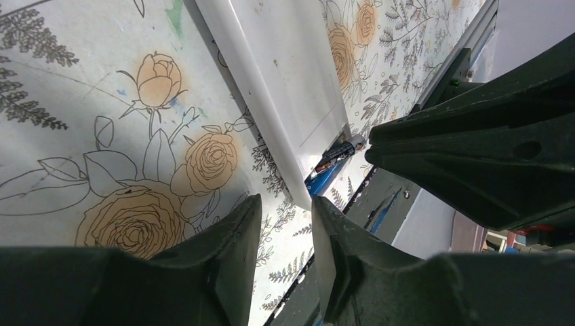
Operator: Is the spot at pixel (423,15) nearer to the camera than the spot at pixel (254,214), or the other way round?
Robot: The spot at pixel (254,214)
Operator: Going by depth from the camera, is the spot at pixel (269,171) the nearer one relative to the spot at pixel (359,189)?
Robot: Yes
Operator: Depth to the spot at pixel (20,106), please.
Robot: 7.7 centimeters
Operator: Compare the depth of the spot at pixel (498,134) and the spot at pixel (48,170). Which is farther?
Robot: The spot at pixel (498,134)
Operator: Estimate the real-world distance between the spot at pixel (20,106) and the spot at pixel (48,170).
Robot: 1.9 centimeters
